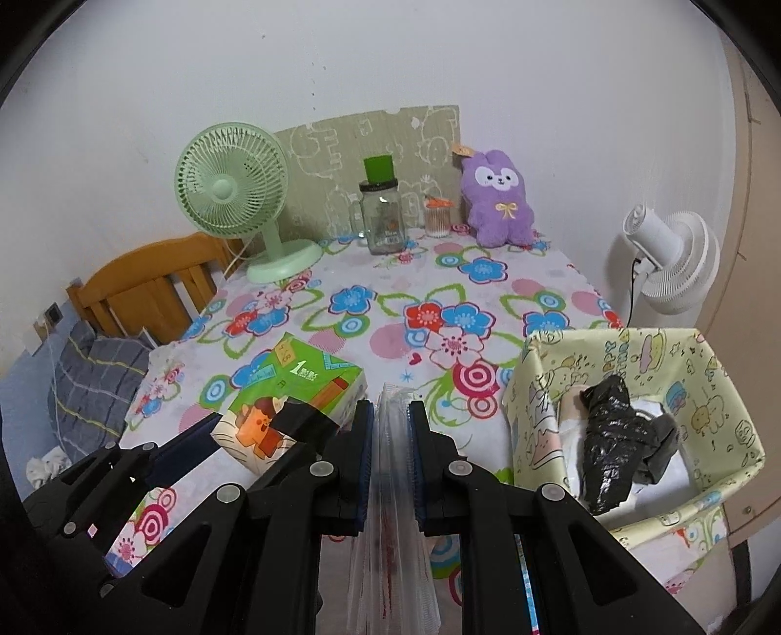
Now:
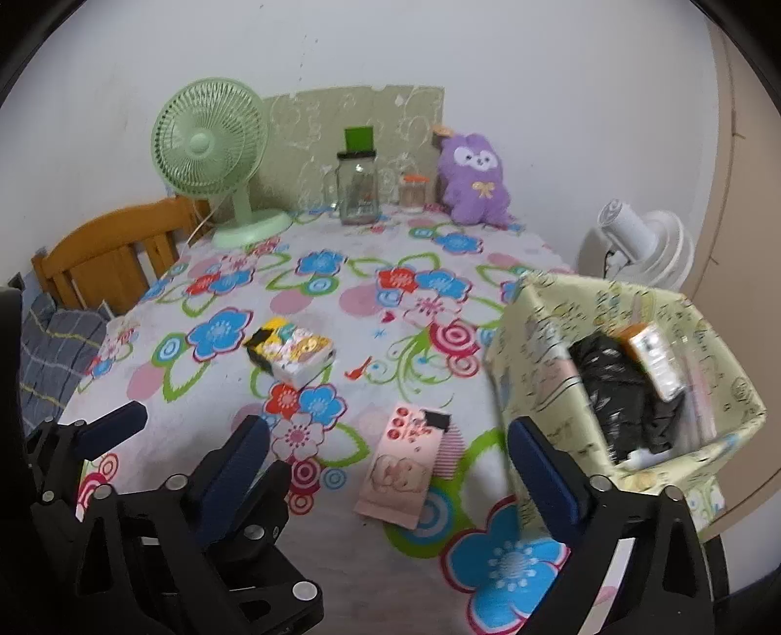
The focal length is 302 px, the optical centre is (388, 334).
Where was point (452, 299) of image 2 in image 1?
[476, 336]
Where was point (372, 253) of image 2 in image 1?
[400, 287]
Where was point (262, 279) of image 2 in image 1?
[297, 318]
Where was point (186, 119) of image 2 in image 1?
[206, 165]
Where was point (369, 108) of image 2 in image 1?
[387, 133]
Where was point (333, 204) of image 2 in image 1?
[361, 233]
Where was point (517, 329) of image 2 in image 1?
[523, 388]
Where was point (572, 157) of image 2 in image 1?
[594, 164]
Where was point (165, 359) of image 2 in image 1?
[212, 401]
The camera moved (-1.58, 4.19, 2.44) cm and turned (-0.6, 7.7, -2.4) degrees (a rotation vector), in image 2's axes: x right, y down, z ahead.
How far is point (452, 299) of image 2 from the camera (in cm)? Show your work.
In image 1: (476, 336)
Lens distortion: small
With the camera's turn undone = (476, 336) rotated by (0.6, -7.7, 2.4) degrees = (433, 336)
Disparity in y = 336 - 299 = 37 px
Pixels from centre = 336 - 334 = 2 px
Depth = (focal length · move down - pixels from centre · move ahead) / disparity = (302 · 4.19 - 2 · 2.44) / 37 = (1265.38 - 4.88) / 37 = 1260.5 / 37 = 34.1 cm
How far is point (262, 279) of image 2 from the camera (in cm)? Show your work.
In image 1: (297, 318)
Lens distortion: too large to triangulate
Depth ≈ 38.8 cm
